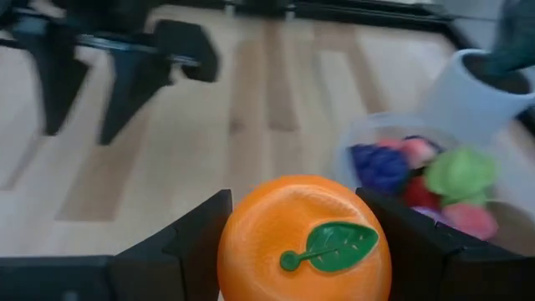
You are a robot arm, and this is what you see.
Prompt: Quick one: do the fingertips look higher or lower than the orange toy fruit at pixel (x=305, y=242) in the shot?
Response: higher

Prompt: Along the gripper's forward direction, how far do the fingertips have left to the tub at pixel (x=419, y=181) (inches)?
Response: 4.7

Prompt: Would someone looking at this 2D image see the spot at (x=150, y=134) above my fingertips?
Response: yes

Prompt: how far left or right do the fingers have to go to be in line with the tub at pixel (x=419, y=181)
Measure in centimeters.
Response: right 12.2

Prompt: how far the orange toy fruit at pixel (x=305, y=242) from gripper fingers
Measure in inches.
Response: 1.4

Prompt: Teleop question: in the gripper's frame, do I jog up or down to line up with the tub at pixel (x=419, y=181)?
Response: down

